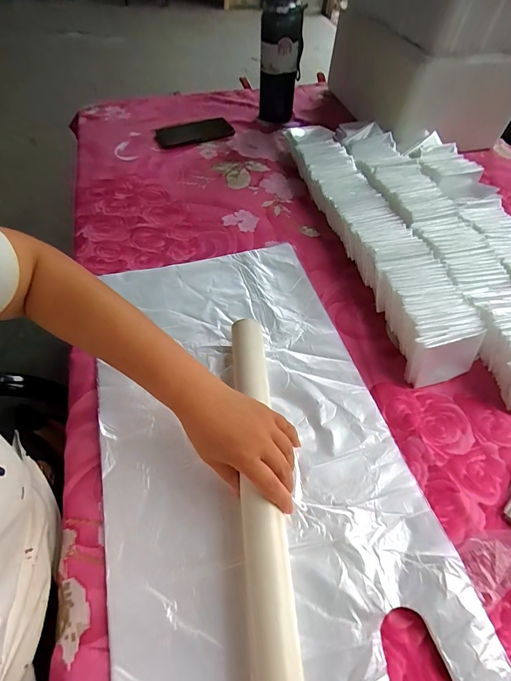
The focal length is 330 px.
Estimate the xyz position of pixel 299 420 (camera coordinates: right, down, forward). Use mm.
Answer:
(50, 93, 386)

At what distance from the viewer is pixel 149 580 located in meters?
0.296

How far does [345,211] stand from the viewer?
1.756 feet

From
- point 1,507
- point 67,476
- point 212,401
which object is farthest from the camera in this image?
point 67,476

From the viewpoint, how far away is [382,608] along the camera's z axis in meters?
0.285

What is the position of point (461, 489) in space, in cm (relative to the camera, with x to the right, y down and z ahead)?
(21.4, 15.5, 34.7)

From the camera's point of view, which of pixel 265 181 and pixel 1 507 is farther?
pixel 265 181

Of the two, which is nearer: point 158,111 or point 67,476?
point 67,476

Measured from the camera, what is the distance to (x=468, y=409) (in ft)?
1.306

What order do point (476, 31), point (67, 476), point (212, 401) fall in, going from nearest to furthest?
point (212, 401)
point (67, 476)
point (476, 31)

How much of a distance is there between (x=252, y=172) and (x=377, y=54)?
17.28 inches

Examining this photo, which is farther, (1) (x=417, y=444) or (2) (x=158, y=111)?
(2) (x=158, y=111)

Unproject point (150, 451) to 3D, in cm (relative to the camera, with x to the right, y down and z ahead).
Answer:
(-11.2, 11.9, 35.7)

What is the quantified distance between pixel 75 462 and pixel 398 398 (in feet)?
1.219

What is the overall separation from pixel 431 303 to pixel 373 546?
0.947ft

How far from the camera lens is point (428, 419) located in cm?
38.9

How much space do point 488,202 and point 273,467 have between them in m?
0.549

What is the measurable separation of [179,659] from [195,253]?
47.8 centimetres

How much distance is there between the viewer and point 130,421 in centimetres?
37.8

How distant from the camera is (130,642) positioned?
27.4cm

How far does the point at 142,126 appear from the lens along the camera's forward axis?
2.356 feet

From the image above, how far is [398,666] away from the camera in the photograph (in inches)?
10.70

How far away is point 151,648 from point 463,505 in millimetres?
314
